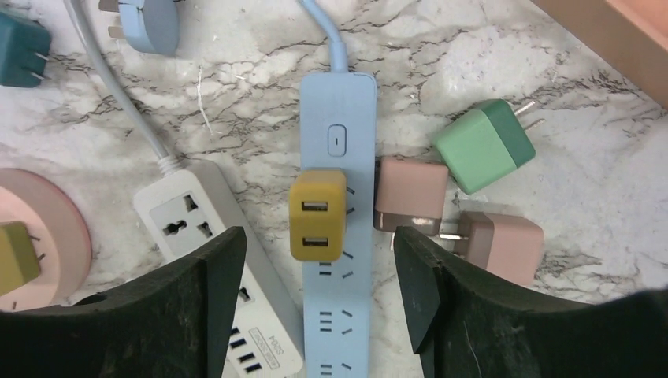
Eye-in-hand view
When passing the green adapter over to the blue power strip, does the object travel leftward in the photo?
Yes.
If the blue power strip should be pushed away from the green adapter, do the fingers go on its right or left side in the camera image?
Right.
